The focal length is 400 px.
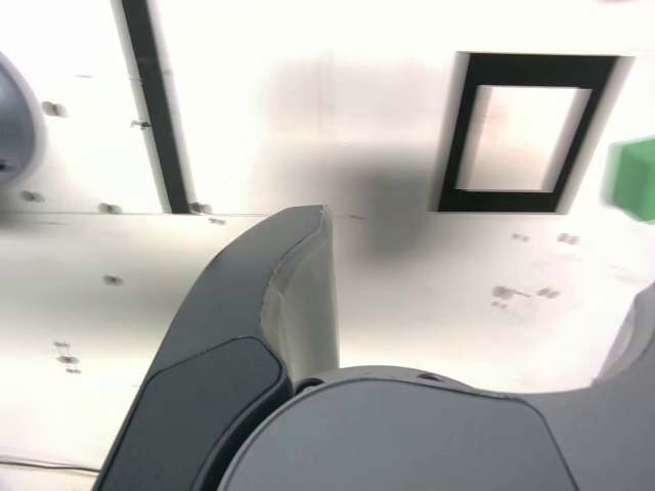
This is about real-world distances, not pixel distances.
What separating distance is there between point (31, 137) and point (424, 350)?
1.133 feet

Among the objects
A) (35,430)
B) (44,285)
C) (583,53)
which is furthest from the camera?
(35,430)

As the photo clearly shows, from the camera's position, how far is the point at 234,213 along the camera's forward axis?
0.284m

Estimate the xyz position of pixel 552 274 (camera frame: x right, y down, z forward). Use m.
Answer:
(0.185, 0.023, 0.323)

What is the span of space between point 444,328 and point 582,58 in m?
0.227

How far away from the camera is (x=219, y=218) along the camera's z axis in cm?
28.6

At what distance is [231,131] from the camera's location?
250mm

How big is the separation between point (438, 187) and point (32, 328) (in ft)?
1.184

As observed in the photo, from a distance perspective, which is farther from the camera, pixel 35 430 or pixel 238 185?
pixel 35 430

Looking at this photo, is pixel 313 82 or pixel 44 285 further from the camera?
pixel 44 285

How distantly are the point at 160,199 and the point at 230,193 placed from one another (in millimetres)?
50

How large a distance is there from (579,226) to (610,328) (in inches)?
5.16

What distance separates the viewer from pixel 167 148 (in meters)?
0.256

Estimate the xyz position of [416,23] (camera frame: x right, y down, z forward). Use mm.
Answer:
(50, -122, 217)

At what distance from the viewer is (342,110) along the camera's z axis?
0.244 meters

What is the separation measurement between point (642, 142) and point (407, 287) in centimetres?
18.6

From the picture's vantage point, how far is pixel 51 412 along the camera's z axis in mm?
421

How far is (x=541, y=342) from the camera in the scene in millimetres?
369

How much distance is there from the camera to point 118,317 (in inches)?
13.43

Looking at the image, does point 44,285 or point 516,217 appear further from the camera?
point 44,285

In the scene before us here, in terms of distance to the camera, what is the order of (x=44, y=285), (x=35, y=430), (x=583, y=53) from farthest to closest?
1. (x=35, y=430)
2. (x=44, y=285)
3. (x=583, y=53)

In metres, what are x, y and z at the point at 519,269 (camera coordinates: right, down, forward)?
(0.156, 0.019, 0.319)

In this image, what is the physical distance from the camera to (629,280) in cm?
32.8
